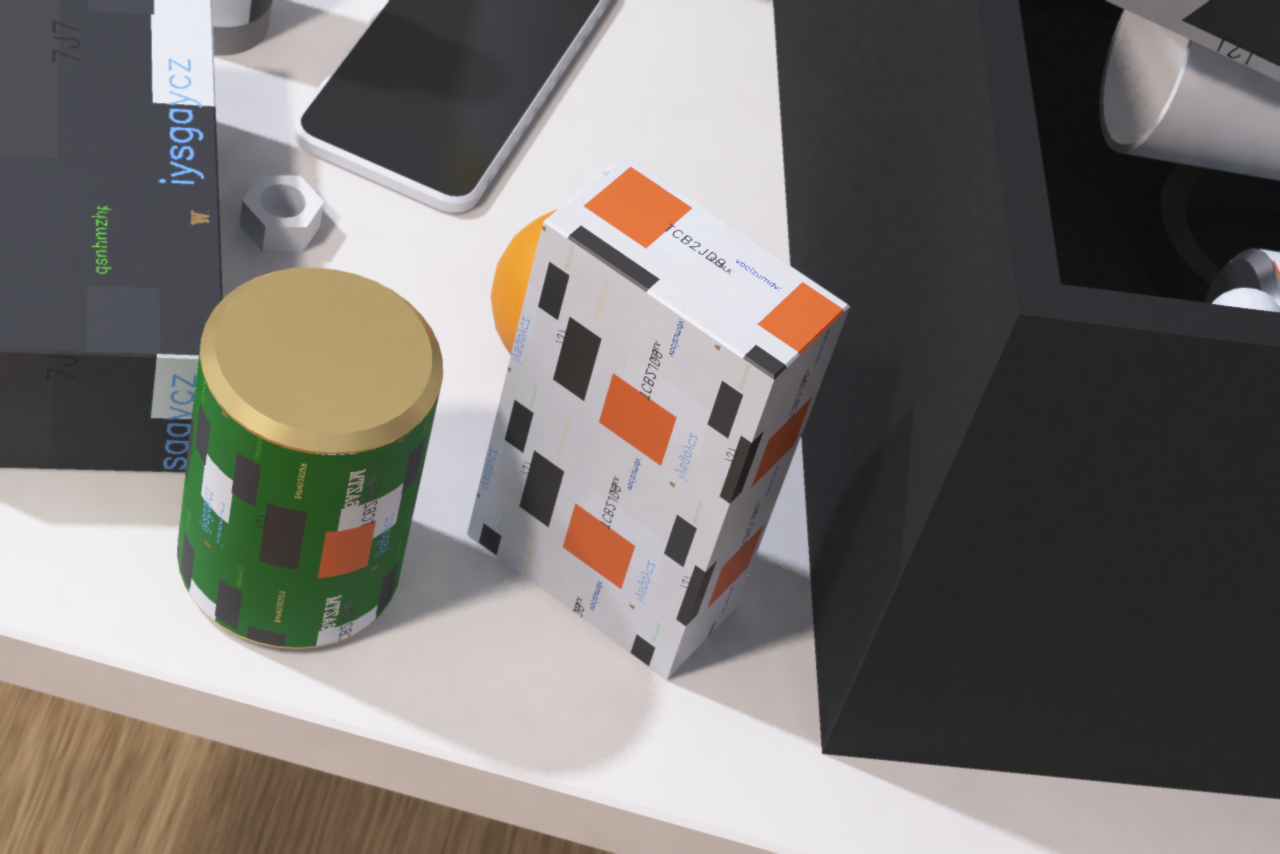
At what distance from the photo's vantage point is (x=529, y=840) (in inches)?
67.25

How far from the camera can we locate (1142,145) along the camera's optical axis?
0.950m

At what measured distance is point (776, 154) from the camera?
1.098 metres

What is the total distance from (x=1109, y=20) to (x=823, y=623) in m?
0.372

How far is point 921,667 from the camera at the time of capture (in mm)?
881

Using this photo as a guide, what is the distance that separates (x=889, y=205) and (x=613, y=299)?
127 millimetres

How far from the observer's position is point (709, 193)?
1.077 metres

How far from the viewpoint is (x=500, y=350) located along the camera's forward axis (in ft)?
3.295

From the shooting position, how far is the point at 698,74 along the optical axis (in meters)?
1.119

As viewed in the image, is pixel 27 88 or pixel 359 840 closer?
pixel 27 88

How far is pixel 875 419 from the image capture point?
35.40 inches

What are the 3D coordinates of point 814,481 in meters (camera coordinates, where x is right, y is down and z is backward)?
(0.061, 0.019, -0.976)

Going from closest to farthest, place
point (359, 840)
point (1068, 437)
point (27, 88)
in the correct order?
point (1068, 437) → point (27, 88) → point (359, 840)

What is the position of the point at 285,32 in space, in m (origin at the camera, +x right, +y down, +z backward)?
(-0.139, -0.154, -1.087)

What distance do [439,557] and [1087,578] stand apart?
8.83 inches

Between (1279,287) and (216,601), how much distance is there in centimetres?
36.1

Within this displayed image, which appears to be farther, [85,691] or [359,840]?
[359,840]
